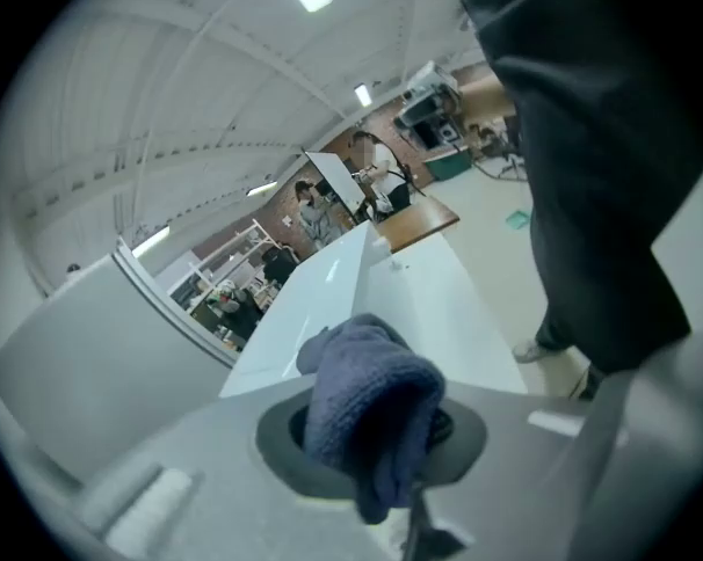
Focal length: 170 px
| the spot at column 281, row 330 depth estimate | 254 mm |
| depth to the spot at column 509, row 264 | 1102 mm |
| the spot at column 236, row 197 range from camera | 3711 mm |
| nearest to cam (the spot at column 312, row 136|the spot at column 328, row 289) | the spot at column 328, row 289 |
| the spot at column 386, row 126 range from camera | 3421 mm |
